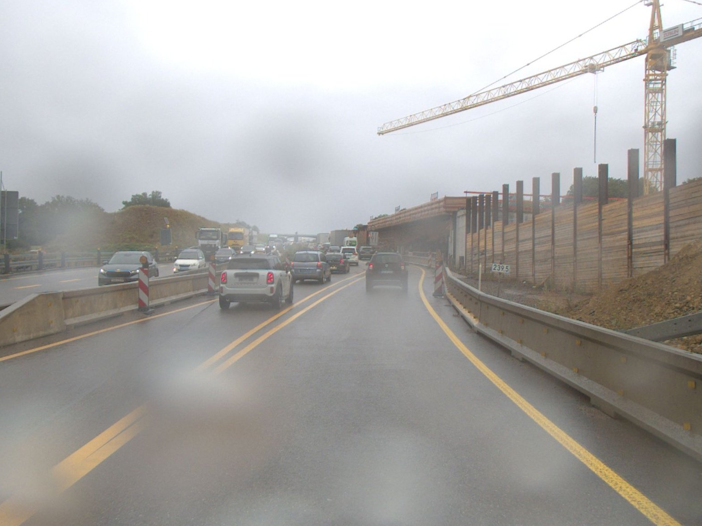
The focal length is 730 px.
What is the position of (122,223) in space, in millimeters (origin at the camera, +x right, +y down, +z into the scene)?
(-6124, -1007, 19436)

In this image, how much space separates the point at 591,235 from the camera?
36.4 metres

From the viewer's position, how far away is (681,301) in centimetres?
1530

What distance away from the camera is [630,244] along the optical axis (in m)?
32.4

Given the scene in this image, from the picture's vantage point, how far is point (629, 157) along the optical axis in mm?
32716

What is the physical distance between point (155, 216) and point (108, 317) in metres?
3.43

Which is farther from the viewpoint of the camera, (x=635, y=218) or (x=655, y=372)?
(x=635, y=218)

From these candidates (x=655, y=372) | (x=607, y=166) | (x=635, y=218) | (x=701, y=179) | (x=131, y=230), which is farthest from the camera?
(x=607, y=166)

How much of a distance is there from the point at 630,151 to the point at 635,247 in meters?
4.11

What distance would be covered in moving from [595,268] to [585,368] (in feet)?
94.1

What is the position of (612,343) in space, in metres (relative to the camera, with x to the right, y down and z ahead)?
(2.86, 0.84, 8.05)

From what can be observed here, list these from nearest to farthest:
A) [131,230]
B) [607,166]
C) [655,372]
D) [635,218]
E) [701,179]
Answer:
[655,372] → [131,230] → [701,179] → [635,218] → [607,166]

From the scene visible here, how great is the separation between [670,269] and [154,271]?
13.1 metres

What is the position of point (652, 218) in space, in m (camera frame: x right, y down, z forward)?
(12.58, -1.78, 30.68)

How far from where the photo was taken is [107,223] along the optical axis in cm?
1934

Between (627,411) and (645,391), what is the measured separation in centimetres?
26

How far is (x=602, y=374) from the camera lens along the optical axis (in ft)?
27.5

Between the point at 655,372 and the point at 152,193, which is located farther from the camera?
the point at 152,193

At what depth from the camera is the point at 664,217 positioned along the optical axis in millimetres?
29725

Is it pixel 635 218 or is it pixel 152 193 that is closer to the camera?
pixel 152 193

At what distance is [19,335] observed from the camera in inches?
506

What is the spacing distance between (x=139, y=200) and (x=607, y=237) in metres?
23.6

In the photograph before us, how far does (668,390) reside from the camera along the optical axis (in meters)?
6.54
